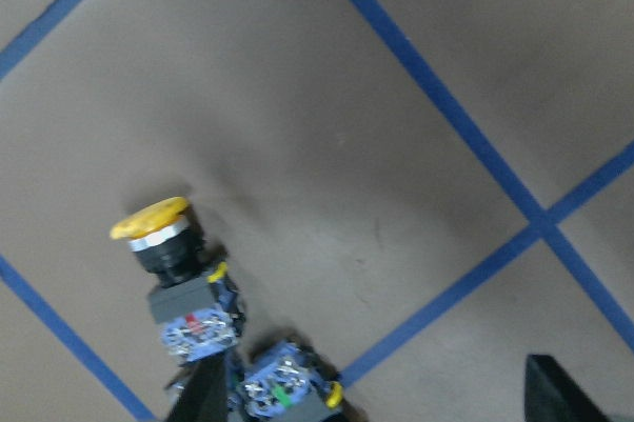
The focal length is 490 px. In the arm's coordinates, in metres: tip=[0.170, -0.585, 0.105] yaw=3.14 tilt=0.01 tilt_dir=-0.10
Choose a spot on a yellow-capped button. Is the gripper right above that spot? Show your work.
Yellow-capped button: at (164, 212)
Spot straight below the gripper: (366, 269)
Error right in the picture ≈ -0.102 m
Error up in the picture ≈ 0.038 m
Picture right, in the arm's axes = (cos(yaw), sin(yaw)) = (cos(3.14), sin(3.14)) = (-1.000, 0.002)
Picture up, in the arm's axes = (-sin(yaw), cos(yaw)) = (-0.002, -1.000)
Move = error right × picture right + error up × picture up = -0.102 × (-1.000, 0.002) + 0.038 × (-0.002, -1.000) = (0.102, -0.038) m
Target = tip + move = (0.170, -0.585) + (0.102, -0.038) = (0.272, -0.623) m
Distance to move = √(0.102² + (-0.038)²) = 0.109 m
Lined up (within 0.02 m)? 0.109 ≥ 0.02, so no
